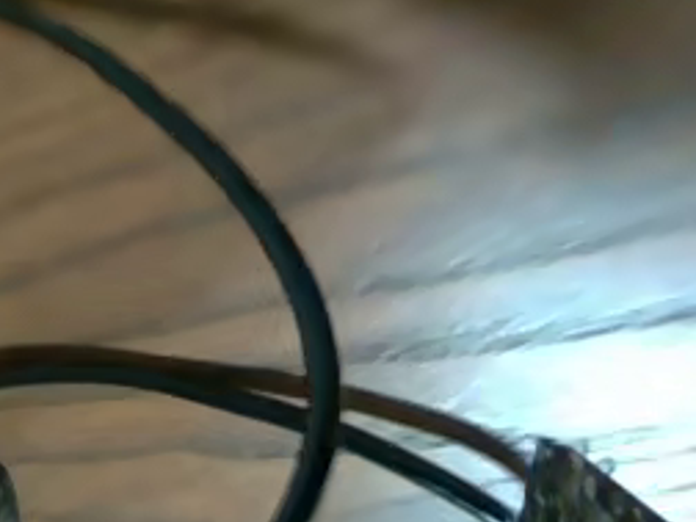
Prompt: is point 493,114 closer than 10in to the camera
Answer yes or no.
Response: Yes

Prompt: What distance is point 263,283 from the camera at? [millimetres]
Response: 154mm

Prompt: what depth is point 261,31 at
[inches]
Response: 5.4in

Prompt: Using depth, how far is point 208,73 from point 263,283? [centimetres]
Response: 3.7cm

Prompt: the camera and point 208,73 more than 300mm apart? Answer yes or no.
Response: No

